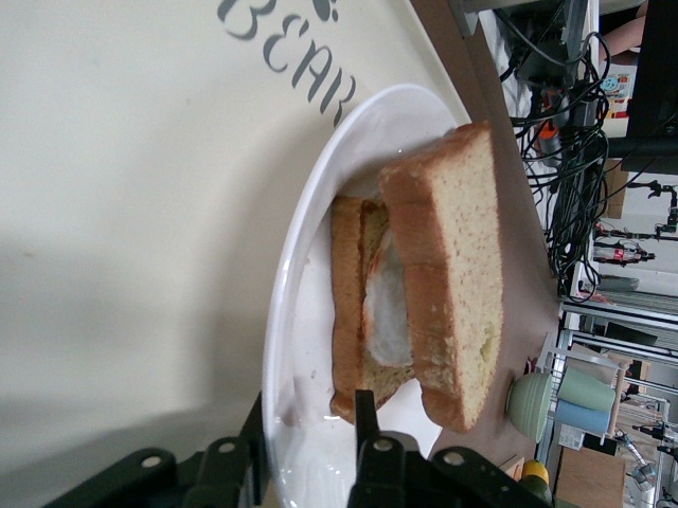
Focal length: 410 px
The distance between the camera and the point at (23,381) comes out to one hundred two millimetres.
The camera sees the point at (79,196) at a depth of one hundred seven millimetres.
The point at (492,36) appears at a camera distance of three hundred eighty millimetres.
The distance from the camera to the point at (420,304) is one hundred seventy-one millimetres.
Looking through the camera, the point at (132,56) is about one hundred fourteen millimetres away.
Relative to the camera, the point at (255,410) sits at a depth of one hundred forty-three millimetres.
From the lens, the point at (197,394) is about one hundred forty-eight millimetres away.
